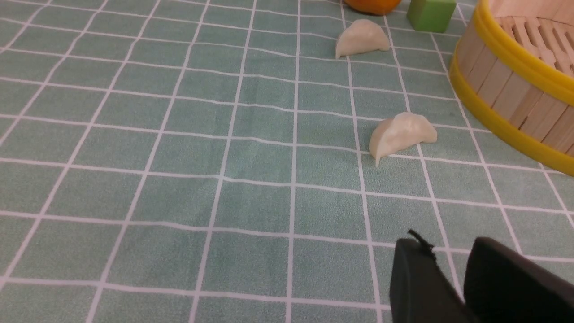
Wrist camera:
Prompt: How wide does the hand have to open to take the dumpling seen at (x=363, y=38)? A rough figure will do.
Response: 3 cm.

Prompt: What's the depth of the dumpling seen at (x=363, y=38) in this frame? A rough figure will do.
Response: 39 cm.

